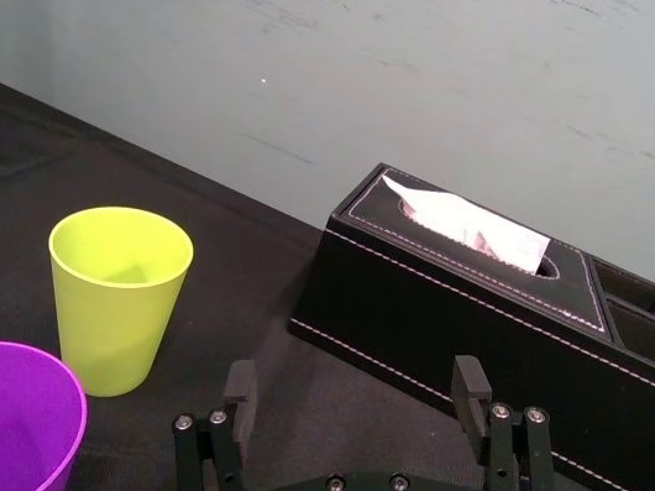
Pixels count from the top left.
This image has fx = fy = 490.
depth of the yellow-green cup at x=122, y=259
Measure in inches. Number only.
Answer:
10.3
Which one is closer up, the black cloth at x=12, y=165 or the tissue box?
Answer:
tissue box
Width across the yellow-green cup at x=122, y=259, please. Measure in inches. Number only.
Answer:
2.2
At what distance from the camera does the purple cup at x=4, y=406 appear, in inches? Number only.
Answer:
6.7
Measure the yellow-green cup at x=122, y=259 for me, longest side. Measure in inches. Number only.
Answer:
3.7
